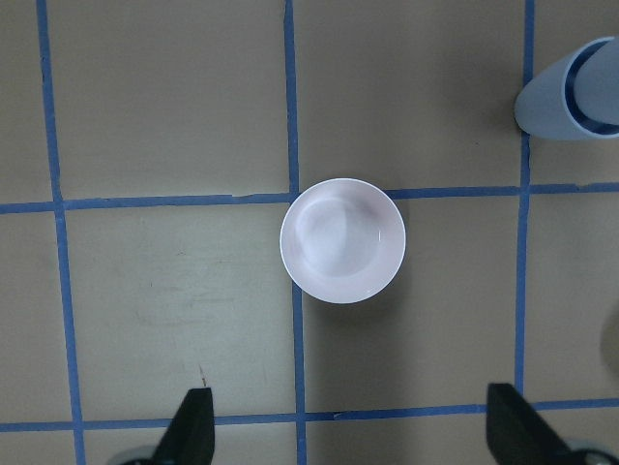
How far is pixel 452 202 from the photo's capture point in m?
0.467

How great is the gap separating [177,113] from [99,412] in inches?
12.99

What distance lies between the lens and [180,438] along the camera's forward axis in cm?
11.5

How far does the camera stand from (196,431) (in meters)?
0.126

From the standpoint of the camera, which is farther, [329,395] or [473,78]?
[329,395]

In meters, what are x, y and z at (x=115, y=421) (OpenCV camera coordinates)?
(-0.216, 0.207, 0.486)

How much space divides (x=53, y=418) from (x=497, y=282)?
501 mm

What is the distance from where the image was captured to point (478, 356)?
487mm

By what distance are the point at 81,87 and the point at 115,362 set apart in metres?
0.286

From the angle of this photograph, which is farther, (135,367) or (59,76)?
(135,367)

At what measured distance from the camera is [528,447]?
11.7 centimetres

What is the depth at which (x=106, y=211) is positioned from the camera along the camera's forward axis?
459 mm

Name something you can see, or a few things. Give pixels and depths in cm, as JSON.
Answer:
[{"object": "pink bowl", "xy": [341, 240], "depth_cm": 46.6}]

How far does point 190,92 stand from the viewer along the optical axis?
0.447 metres

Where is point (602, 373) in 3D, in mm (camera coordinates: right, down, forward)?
(319, 157, 493)

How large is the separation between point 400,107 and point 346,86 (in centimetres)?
5.9

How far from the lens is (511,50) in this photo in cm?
45.1

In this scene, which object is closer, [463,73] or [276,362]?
[463,73]
